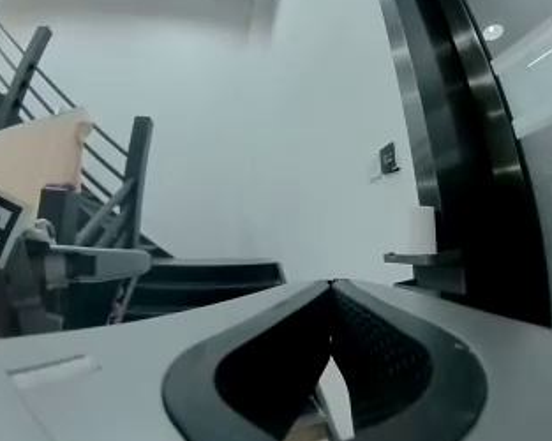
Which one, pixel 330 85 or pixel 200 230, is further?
pixel 200 230

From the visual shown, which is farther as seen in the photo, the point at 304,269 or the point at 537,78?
the point at 304,269

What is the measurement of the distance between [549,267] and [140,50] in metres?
5.034

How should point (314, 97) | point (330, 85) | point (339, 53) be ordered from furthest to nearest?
point (314, 97) → point (330, 85) → point (339, 53)

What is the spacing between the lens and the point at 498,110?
0.507 meters

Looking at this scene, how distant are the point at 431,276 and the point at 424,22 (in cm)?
75.6

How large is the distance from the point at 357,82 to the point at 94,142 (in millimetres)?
3521

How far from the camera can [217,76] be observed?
145.56 inches

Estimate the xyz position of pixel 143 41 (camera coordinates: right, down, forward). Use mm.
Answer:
(-2281, -2711, 3566)

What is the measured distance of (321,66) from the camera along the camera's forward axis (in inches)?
54.31

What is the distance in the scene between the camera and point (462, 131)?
1.836ft

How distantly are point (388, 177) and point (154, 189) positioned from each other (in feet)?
11.030

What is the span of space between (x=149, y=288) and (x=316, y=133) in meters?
1.733

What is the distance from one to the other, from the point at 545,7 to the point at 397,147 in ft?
1.874

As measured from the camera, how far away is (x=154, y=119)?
11.592 ft

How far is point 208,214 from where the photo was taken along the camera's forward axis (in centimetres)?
358.3

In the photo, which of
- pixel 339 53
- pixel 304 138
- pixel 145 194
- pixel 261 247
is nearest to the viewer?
pixel 339 53

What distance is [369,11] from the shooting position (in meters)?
0.828

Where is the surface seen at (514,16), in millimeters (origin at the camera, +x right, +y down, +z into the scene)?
(615, -506, 383)

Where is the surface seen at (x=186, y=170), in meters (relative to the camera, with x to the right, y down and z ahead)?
(-1.229, -0.641, 3.576)

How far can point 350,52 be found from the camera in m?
1.016

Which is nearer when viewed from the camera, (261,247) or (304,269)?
(304,269)

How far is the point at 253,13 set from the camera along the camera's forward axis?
148.69 inches
